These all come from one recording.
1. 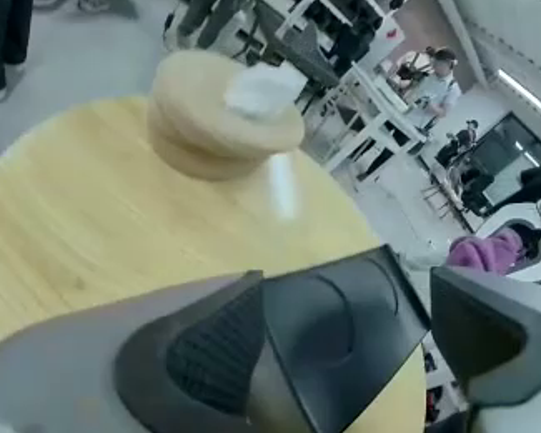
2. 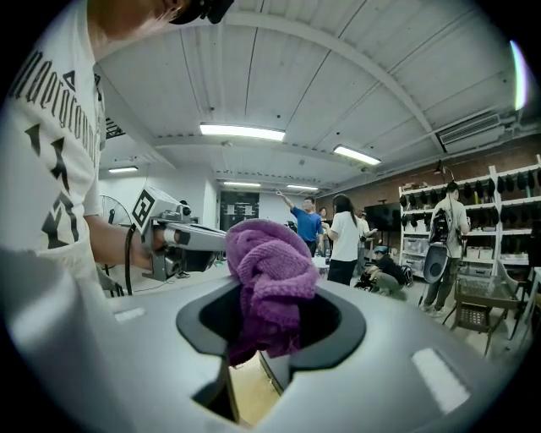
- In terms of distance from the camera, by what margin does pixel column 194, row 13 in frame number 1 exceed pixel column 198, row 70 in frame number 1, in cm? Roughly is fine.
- 134 cm
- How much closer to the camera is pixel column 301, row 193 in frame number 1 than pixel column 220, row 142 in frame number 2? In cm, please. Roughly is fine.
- 180 cm
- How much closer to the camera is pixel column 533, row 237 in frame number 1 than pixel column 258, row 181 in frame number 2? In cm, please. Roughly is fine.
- 458 cm
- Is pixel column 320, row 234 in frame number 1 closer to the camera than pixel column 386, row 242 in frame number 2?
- yes
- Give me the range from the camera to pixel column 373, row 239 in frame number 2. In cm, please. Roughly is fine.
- 350 cm
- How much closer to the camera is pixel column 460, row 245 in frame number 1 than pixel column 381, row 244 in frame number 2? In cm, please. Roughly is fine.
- 283 cm
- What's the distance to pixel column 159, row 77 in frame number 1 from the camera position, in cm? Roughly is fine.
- 24 cm
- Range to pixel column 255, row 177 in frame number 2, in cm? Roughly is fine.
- 473 cm
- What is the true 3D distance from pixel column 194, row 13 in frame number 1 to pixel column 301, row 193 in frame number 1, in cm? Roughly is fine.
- 204 cm
